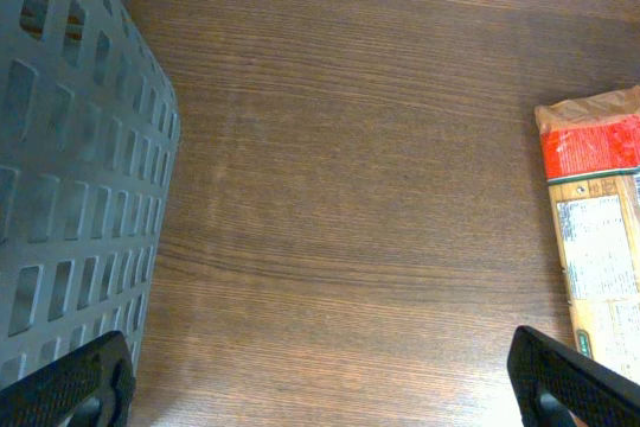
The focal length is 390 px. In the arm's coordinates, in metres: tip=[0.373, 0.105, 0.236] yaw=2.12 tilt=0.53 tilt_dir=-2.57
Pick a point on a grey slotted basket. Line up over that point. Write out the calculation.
Grey slotted basket: at (38, 178)
Spot straight below the gripper: (325, 273)
Error right in the image ≈ -0.124 m
Error up in the image ≈ 0.054 m
Image right, in the arm's axes = (cos(yaw), sin(yaw)) = (cos(2.12), sin(2.12)) = (-0.522, 0.853)
Image up, in the arm's axes = (-sin(yaw), cos(yaw)) = (-0.853, -0.522)
Move = error right × image right + error up × image up = -0.124 × (-0.522, 0.853) + 0.054 × (-0.853, -0.522) = (0.019, -0.134) m
Target = tip + move = (0.373, 0.105) + (0.019, -0.134) = (0.392, -0.029) m
Distance to move = √(0.019² + (-0.134)²) = 0.135 m
Lined up before the move (within 0.02 m)? 0.135 ≥ 0.02, so no
